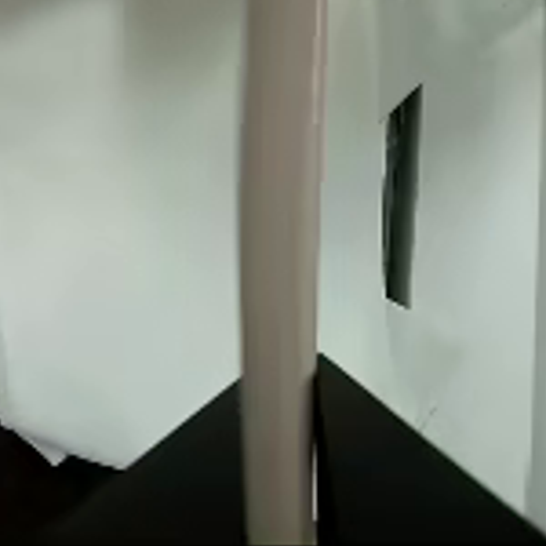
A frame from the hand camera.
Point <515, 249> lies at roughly 37 cm from the camera.
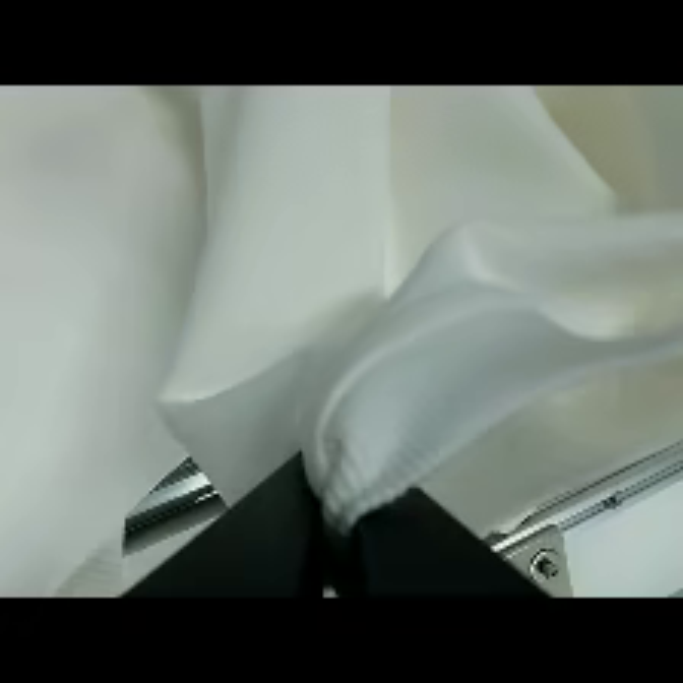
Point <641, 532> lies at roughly 41 cm from the camera.
